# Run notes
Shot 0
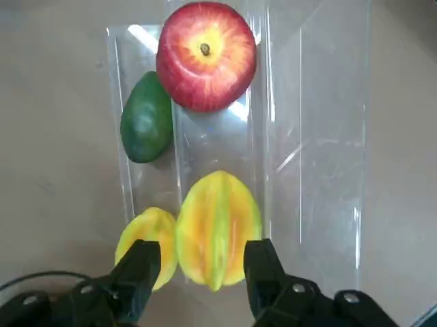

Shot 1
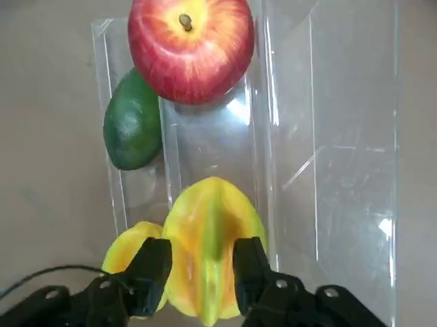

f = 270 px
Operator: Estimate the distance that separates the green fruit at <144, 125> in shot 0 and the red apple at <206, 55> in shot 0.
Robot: 0.111 meters
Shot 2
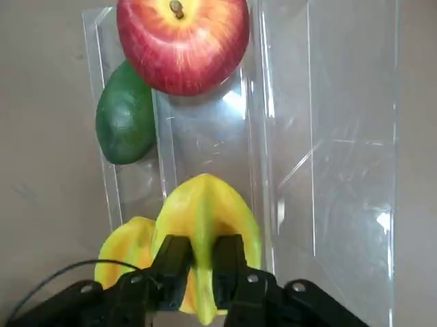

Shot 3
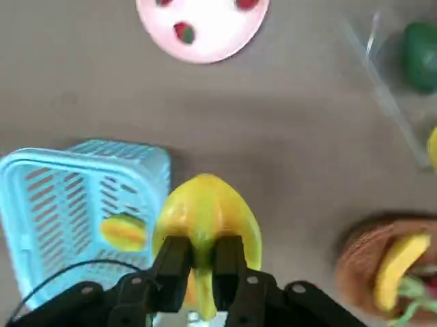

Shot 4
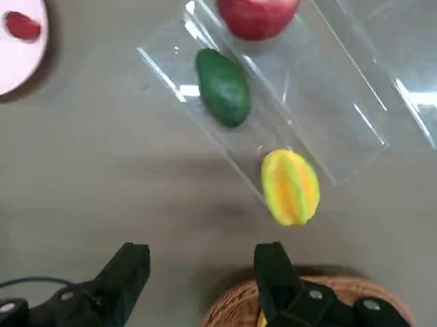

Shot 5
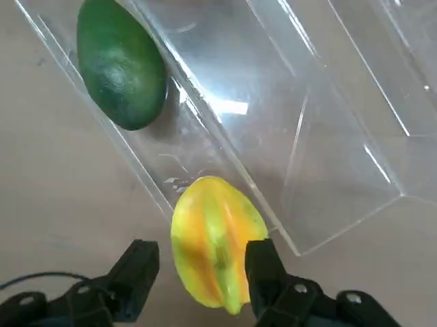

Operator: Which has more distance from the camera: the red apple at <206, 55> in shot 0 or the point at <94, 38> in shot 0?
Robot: the point at <94, 38> in shot 0
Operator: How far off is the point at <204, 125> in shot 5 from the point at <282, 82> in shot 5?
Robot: 0.084 meters
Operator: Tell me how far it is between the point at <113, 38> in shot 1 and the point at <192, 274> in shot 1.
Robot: 0.276 meters
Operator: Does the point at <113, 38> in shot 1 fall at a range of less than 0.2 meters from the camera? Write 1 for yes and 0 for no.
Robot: 0
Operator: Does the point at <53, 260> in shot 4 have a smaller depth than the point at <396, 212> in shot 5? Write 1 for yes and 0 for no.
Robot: 0
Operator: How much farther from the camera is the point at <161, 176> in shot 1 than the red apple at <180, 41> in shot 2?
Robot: 0.183 meters
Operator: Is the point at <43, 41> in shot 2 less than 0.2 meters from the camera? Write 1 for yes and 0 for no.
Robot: 0
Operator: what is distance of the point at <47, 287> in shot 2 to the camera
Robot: 0.346 meters
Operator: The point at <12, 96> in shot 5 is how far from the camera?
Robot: 0.255 meters
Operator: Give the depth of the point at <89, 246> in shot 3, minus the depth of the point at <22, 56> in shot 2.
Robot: 0.278 meters
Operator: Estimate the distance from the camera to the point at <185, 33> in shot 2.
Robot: 0.136 meters
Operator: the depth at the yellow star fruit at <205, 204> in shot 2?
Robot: 0.152 meters
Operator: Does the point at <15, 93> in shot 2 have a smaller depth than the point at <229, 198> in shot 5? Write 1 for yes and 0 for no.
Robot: 0
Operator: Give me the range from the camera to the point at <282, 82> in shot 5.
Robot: 0.248 meters
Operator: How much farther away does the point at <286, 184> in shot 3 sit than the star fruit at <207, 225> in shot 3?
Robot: 0.368 meters
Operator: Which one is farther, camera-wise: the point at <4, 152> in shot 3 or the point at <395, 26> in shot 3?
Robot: the point at <4, 152> in shot 3
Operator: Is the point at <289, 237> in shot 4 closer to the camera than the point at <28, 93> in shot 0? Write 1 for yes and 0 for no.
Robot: 0
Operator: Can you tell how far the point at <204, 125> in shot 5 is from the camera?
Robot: 0.255 meters
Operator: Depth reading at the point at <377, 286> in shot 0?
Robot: 0.385 meters
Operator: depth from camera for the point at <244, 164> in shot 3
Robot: 0.507 meters
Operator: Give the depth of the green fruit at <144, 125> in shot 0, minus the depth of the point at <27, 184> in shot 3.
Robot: -0.127 meters
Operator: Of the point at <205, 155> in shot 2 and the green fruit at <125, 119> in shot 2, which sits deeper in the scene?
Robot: the point at <205, 155> in shot 2
